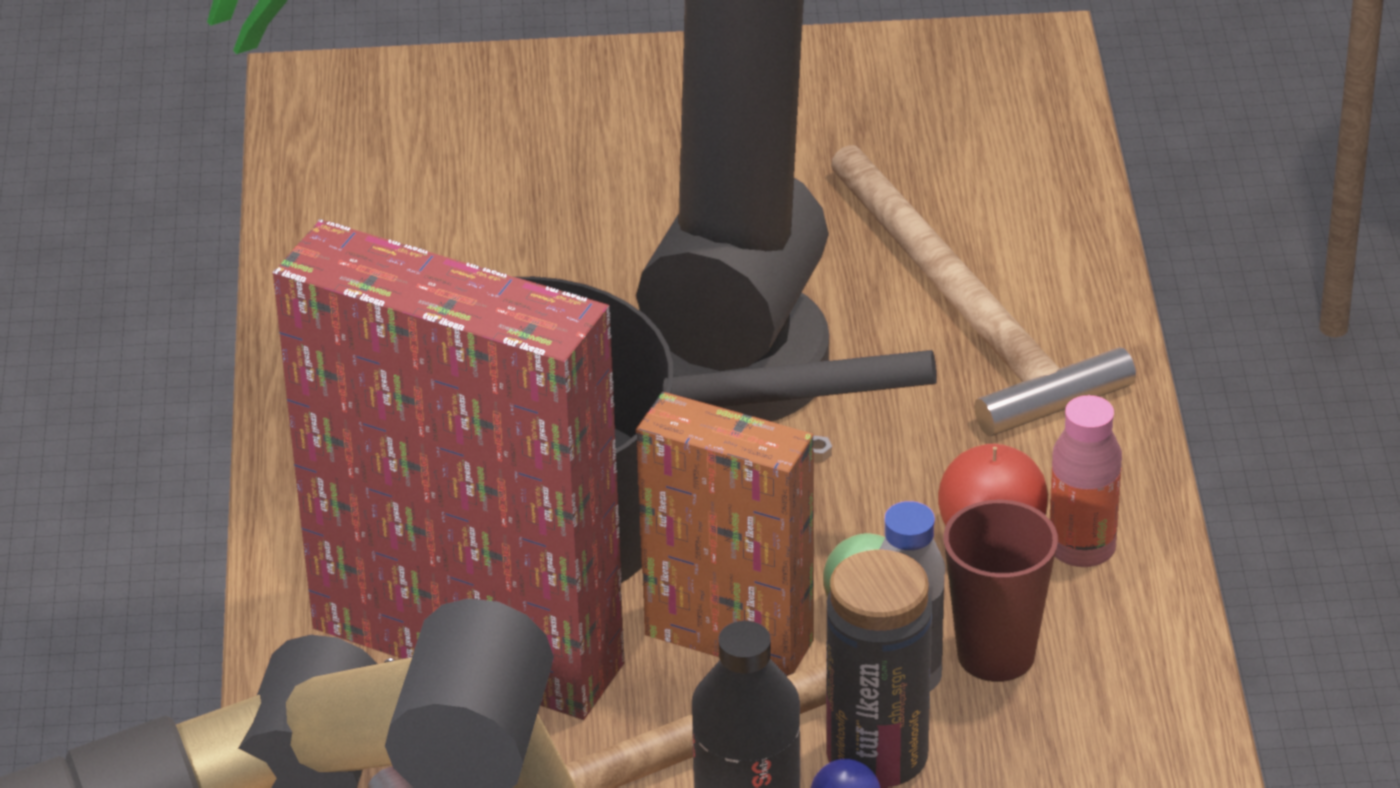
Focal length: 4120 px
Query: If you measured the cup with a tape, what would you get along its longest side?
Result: 0.11 m.
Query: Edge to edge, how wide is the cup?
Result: 0.06 m.
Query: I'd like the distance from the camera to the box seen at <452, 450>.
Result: 2.45 m.
